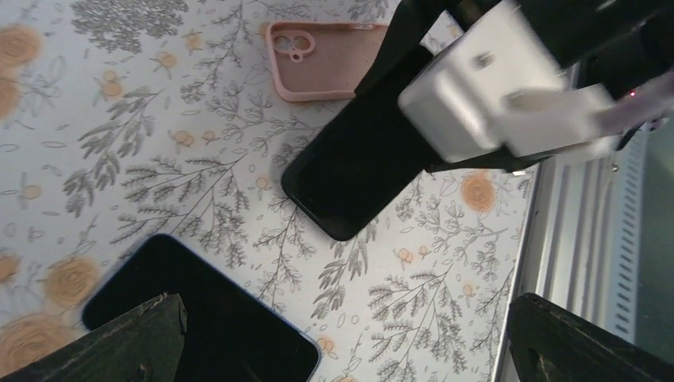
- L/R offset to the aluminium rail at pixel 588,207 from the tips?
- Right by 27.5 cm
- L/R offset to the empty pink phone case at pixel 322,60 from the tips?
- Left by 2.0 cm
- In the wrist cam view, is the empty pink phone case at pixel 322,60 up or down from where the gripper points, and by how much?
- Up by 4.6 cm
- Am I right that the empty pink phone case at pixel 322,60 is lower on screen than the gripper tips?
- No
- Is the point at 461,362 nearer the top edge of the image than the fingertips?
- No
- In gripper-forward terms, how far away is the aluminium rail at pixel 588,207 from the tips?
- 27.0 cm
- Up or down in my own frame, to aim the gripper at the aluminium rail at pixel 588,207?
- Down
